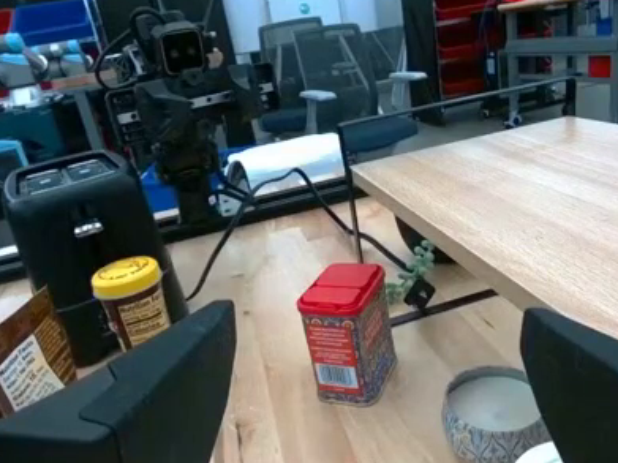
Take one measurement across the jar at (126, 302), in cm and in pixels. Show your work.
True span ≈ 4.2 cm
Edge pixels: (106, 312), (160, 286)
Apparent span = √((160 − 106)² + (312 − 286)²) = 60 px
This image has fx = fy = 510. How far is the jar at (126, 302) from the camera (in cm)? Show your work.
Distance from the camera = focal length × true span ÷ apparent span = 510 × 4.2 ÷ 60 = 35.7 cm
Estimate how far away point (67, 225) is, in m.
0.43
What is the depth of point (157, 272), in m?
0.38
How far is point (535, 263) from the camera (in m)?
0.20
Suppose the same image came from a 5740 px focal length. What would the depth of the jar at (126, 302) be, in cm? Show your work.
Distance from the camera = focal length × true span ÷ apparent span = 5740 × 4.2 ÷ 60 = 401.8 cm
